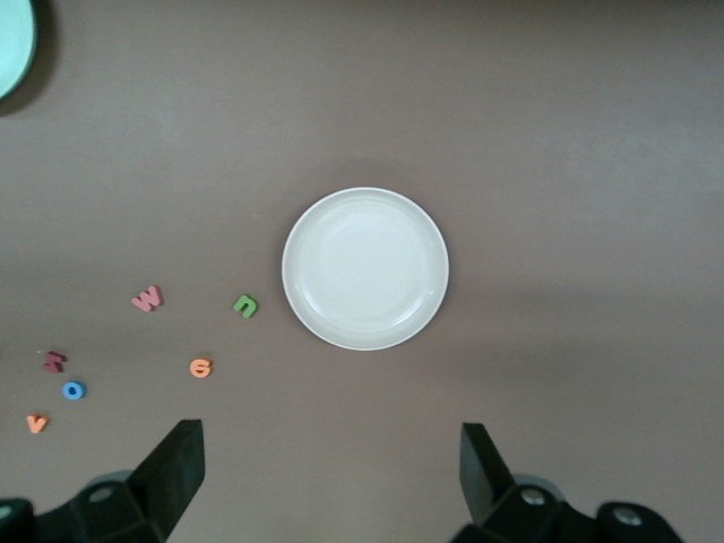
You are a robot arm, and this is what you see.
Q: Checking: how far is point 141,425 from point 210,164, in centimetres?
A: 36.4 cm
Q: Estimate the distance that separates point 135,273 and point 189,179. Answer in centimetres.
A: 14.0 cm
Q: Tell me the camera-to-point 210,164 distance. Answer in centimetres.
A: 52.6 cm
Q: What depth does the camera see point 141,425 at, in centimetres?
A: 59.0 cm
